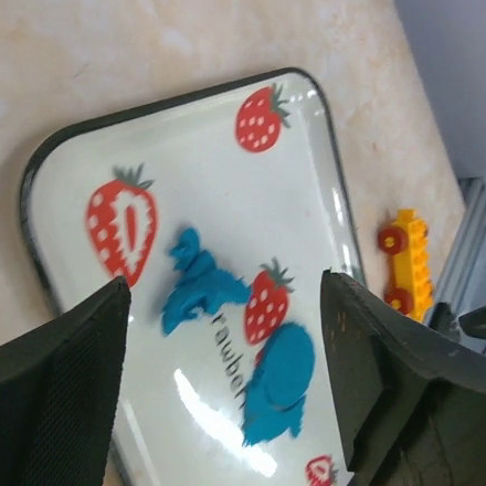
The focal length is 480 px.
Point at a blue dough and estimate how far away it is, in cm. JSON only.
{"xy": [281, 378], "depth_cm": 35.9}
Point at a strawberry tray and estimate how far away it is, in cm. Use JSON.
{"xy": [212, 161], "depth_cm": 31.5}
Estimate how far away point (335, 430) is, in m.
0.417
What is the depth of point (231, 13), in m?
0.331
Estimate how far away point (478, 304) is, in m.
0.664
